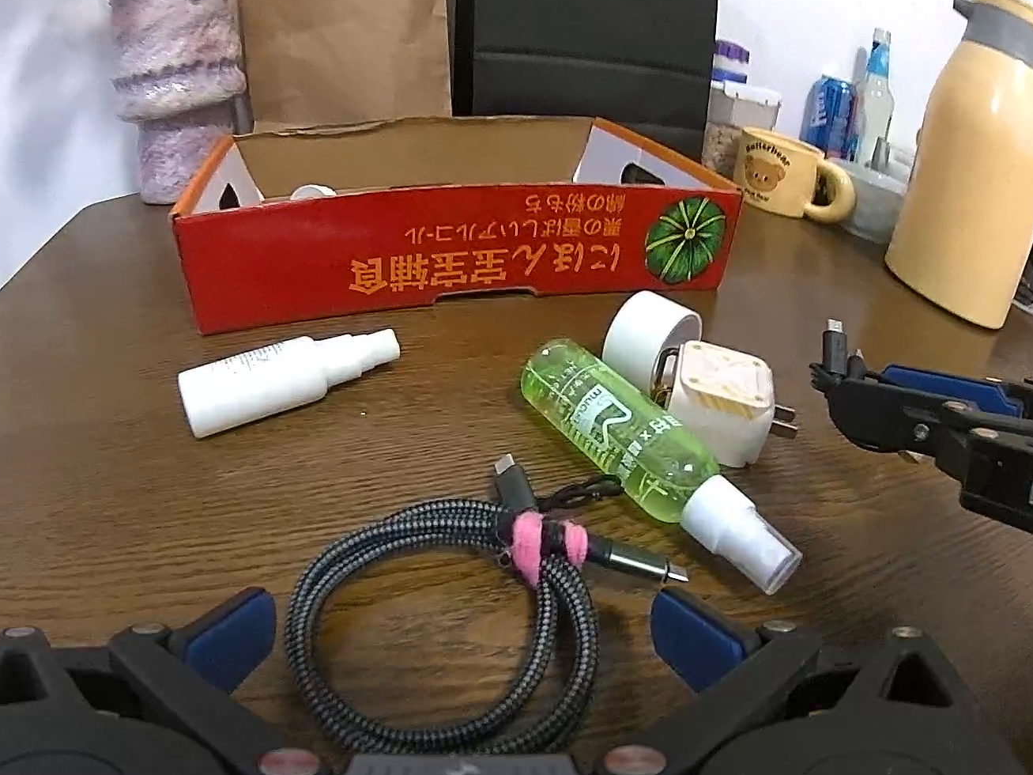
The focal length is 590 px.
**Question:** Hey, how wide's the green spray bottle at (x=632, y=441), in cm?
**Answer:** about 3.0 cm

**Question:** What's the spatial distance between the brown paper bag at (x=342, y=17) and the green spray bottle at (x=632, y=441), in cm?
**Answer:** about 51.8 cm

